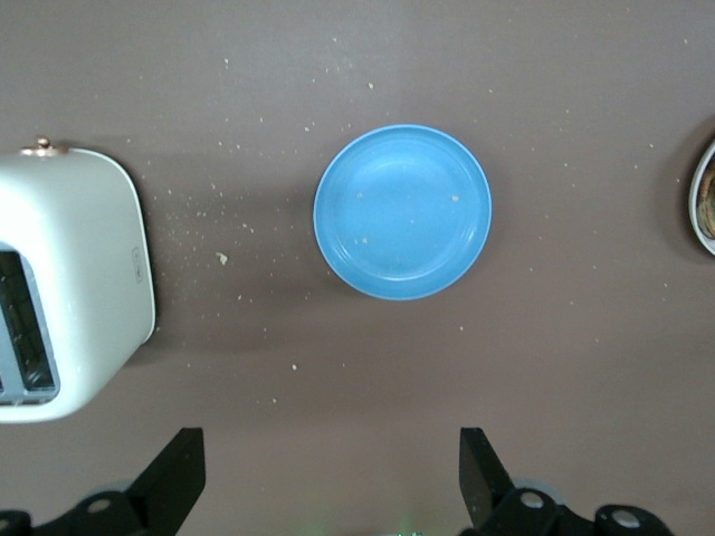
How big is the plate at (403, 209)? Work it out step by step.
Real span: about 19.8 cm
Edge pixels: (314, 212), (491, 212)
Apparent span = 491 - 314 = 177 px
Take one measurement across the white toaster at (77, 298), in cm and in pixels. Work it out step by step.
Real span: about 24.9 cm
Edge pixels: (77, 149), (77, 408)
Apparent span = 408 - 149 = 259 px
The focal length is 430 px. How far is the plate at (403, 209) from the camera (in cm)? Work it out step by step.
Depth = focal length * real span / apparent span = 430 * 19.8 / 177 = 48.1 cm
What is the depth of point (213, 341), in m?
0.54
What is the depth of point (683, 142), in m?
0.50
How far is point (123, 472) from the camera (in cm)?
60.0
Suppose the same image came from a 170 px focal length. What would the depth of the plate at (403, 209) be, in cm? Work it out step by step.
Depth = focal length * real span / apparent span = 170 * 19.8 / 177 = 19.0 cm
